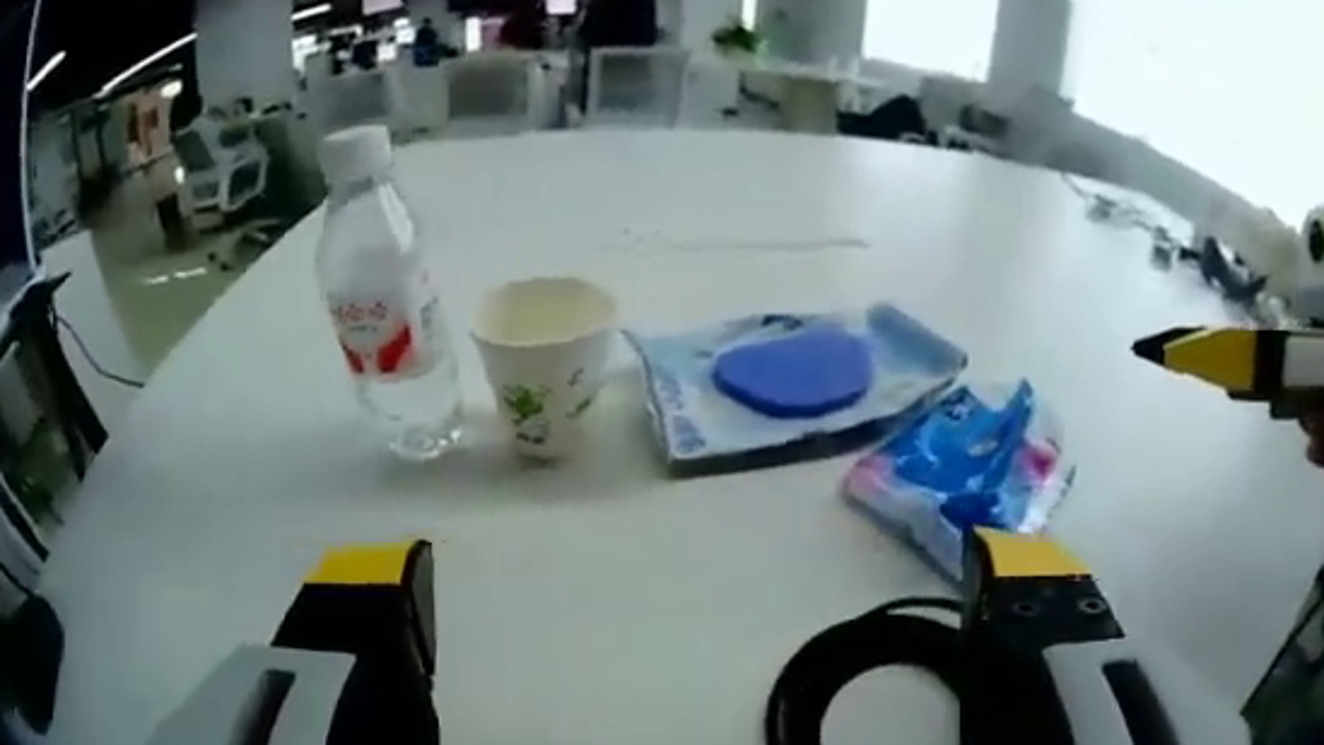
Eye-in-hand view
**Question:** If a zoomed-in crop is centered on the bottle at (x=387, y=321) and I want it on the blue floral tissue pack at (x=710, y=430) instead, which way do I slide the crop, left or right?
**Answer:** Right.

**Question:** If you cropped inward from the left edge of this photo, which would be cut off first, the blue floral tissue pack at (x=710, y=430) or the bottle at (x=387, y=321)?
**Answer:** The bottle.

